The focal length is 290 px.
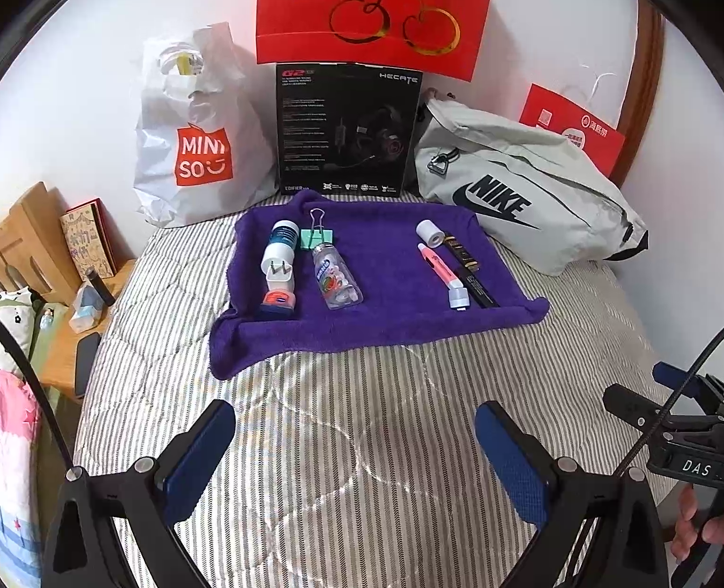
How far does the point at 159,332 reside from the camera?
282mm

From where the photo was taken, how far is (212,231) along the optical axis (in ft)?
1.33

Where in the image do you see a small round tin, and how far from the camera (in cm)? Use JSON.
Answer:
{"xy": [278, 299], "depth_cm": 29.8}

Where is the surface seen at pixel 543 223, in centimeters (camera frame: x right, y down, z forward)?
(26.7, -10.9, 36.0)

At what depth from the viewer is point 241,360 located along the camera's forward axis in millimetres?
265

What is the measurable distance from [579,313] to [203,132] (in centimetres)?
59.7

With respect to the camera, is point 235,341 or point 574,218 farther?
point 574,218

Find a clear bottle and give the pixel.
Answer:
[335,278]

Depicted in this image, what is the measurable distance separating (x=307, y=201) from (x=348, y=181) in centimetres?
10.5

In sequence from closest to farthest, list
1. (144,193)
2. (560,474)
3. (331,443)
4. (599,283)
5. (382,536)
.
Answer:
1. (560,474)
2. (382,536)
3. (331,443)
4. (144,193)
5. (599,283)

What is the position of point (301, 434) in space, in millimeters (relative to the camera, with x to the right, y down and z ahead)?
(-53, 123, 230)

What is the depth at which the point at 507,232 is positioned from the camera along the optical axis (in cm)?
40.8

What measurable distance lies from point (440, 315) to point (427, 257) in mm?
115

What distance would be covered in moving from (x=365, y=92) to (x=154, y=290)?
40.6 centimetres

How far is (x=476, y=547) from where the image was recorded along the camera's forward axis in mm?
164

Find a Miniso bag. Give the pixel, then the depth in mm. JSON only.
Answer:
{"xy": [196, 134], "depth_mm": 294}

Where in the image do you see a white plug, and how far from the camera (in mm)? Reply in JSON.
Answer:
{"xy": [278, 272], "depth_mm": 312}

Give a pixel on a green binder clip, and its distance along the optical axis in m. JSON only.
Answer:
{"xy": [318, 236], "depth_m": 0.376}

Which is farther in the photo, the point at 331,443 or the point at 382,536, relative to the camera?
the point at 331,443

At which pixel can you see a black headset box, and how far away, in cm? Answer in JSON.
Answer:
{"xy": [345, 129], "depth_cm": 39.6}

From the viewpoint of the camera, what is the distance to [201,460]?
70mm

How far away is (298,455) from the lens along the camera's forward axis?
0.708 ft

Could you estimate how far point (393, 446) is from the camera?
0.752 feet
